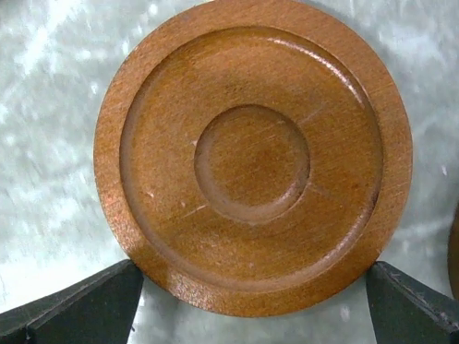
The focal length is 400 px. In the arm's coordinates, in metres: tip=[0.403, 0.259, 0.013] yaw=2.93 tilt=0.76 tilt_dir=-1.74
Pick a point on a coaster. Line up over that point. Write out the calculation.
Coaster: pixel (254, 133)
Going straight down, the gripper lands at: (253, 269)
Error right in the picture ≈ 0.000 m
Error up in the picture ≈ 0.050 m
Picture right, in the arm's axes = (cos(yaw), sin(yaw)) = (cos(2.93), sin(2.93)) = (-0.978, 0.210)
Picture up, in the arm's axes = (-sin(yaw), cos(yaw)) = (-0.210, -0.978)
Move = error right · picture right + error up · picture up = 0.000 · (-0.978, 0.210) + 0.050 · (-0.210, -0.978) = (-0.011, -0.049) m
Target = tip + move = (0.403, 0.259) + (-0.011, -0.049) = (0.392, 0.210) m
Length of the move = √((-0.011)² + (-0.049)²) = 0.050 m
Lined up to begin with (within 0.02 m)? 0.050 ≥ 0.02, so no
